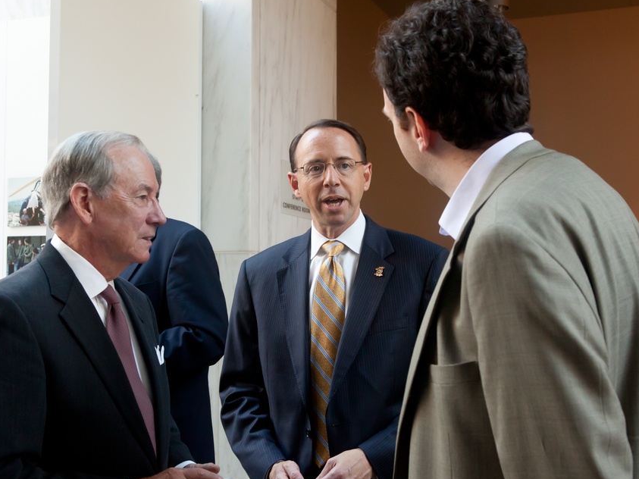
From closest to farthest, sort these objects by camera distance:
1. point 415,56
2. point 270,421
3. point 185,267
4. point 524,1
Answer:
point 415,56 → point 270,421 → point 185,267 → point 524,1

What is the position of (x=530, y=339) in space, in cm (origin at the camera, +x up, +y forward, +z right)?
(-15, 110, 32)

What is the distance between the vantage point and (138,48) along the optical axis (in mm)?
4223

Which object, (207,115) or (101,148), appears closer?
(101,148)

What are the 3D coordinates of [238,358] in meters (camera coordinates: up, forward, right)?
(-0.43, 2.61, -0.29)

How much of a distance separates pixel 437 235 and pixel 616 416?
8.67 metres

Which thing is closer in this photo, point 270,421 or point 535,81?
point 270,421

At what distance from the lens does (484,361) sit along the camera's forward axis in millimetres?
1156

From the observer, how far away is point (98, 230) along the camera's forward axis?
2025mm

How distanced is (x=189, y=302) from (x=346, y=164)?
885 millimetres

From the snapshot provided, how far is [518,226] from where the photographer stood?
3.72ft

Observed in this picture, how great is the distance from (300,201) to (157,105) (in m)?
1.35

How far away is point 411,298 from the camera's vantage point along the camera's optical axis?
2.46 metres

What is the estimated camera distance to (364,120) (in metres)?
9.74

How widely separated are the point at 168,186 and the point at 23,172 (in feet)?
4.72

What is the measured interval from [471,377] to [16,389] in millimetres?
1056

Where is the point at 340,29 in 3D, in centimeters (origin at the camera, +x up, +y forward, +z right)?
(259, 896, 26)

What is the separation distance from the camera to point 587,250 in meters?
1.18

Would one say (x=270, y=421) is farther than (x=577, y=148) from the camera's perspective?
No

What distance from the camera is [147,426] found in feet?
6.58

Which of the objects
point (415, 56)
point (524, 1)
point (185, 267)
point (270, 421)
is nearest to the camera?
point (415, 56)

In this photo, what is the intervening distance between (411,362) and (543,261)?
0.35 meters

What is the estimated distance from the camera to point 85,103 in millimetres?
3679
